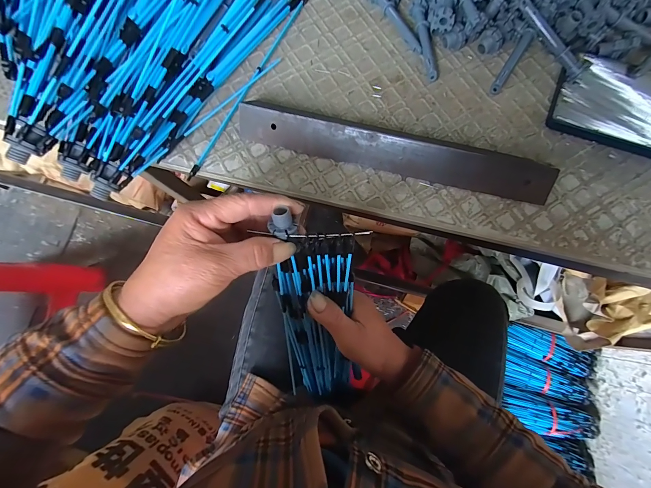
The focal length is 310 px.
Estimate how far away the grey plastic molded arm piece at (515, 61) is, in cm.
32.6
